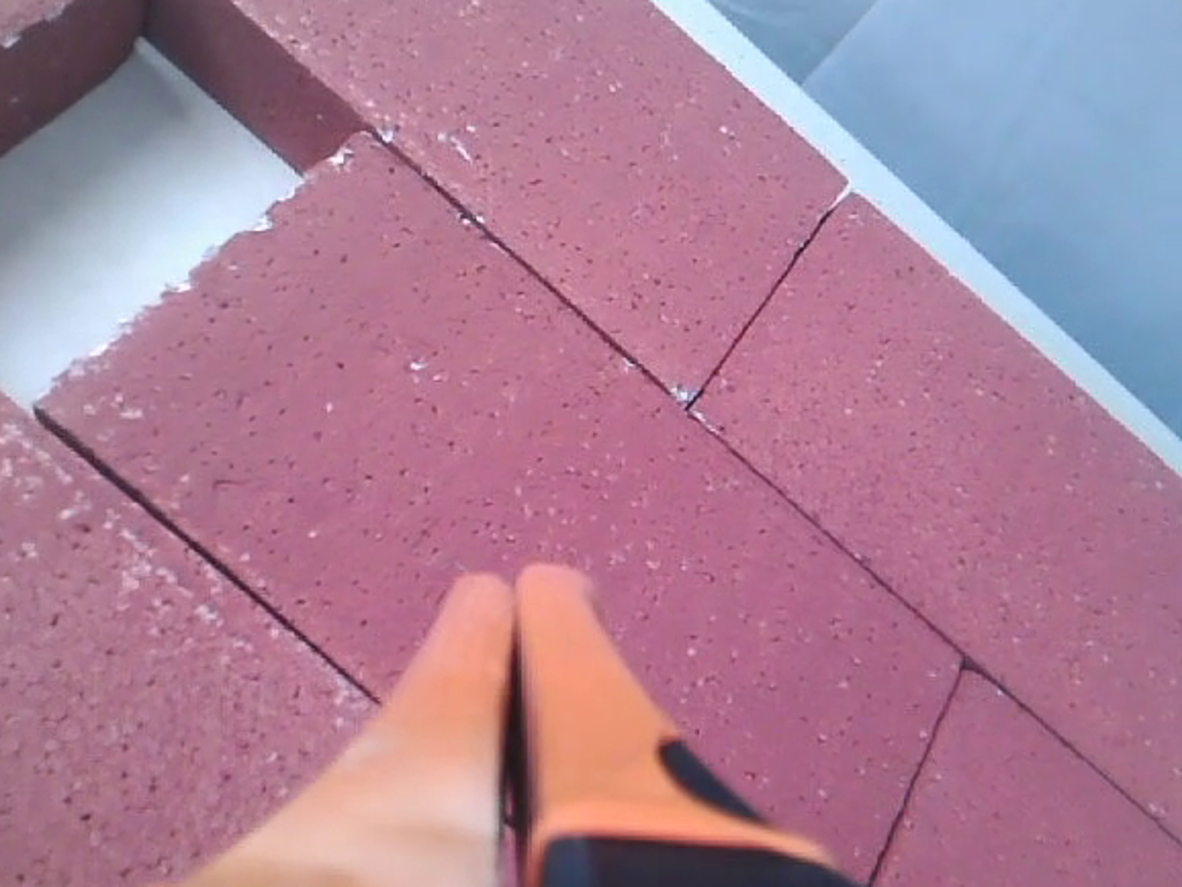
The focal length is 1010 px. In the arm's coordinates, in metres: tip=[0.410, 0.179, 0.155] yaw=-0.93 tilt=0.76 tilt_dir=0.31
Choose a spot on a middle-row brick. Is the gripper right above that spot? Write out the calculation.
Middle-row brick: pixel (489, 464)
Spot straight below the gripper: (347, 697)
Offset right in the picture ≈ 0.034 m
Offset up in the picture ≈ 0.061 m
Picture right, in the arm's axes = (cos(yaw), sin(yaw)) = (cos(-0.93), sin(-0.93)) = (0.598, -0.802)
Picture up, in the arm's axes = (-sin(yaw), cos(yaw)) = (0.802, 0.598)
Move = offset right × picture right + offset up × picture up = 0.034 × (0.598, -0.802) + 0.061 × (0.802, 0.598) = (0.069, 0.009) m
Target = tip + move = (0.410, 0.179) + (0.069, 0.009) = (0.479, 0.188) m
Distance to move = √(0.069² + 0.009²) = 0.070 m
Lined up (within 0.02 m)? 0.070 ≥ 0.02, so no
